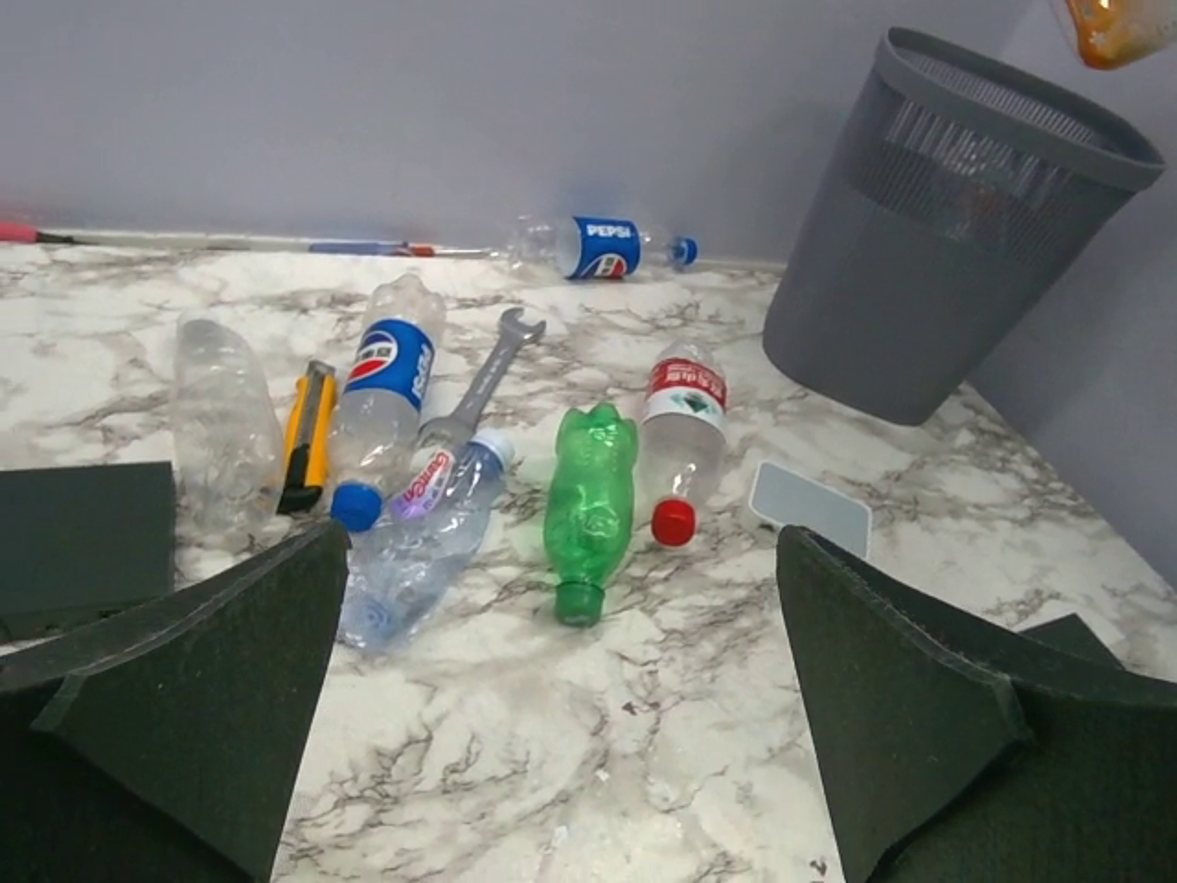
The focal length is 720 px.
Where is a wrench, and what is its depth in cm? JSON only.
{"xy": [455, 427], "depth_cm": 56.0}
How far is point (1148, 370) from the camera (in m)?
0.72
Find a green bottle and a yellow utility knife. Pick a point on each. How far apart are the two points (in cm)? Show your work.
Green bottle: at (591, 495), depth: about 48.3 cm
Yellow utility knife: at (308, 424), depth: about 50.8 cm
Difference across the image: about 20.6 cm
Depth difference = 50.8 - 48.3 = 2.5 cm
Straight-line distance = sqrt(difference across the image^2 + depth difference^2) = sqrt(20.6^2 + 2.5^2) = 20.8 cm
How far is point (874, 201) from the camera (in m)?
0.62
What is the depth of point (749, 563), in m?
0.56
